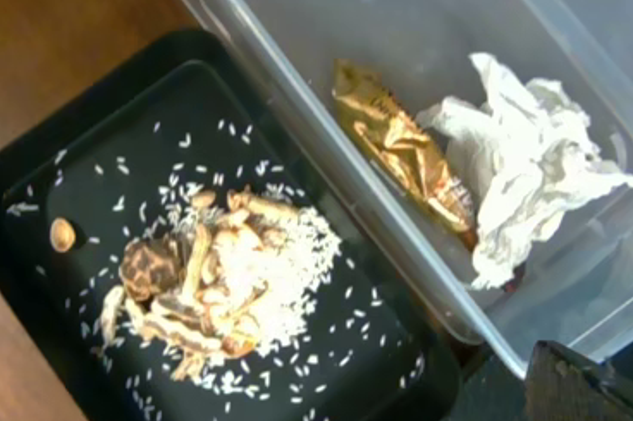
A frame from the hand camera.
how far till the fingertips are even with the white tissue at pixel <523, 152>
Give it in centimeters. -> 21.7 cm
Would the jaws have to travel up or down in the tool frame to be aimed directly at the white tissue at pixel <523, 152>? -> down
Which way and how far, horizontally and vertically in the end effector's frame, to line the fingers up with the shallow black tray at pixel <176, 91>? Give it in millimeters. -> left: 54 mm and down: 38 mm
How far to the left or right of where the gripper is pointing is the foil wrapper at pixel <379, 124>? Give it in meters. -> right: 0.071 m
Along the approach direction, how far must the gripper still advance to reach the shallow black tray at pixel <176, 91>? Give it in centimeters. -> 27.9 cm
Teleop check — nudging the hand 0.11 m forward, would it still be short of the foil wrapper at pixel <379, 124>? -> yep
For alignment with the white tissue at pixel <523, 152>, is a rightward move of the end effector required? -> yep
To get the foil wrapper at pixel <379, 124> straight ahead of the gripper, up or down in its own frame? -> down
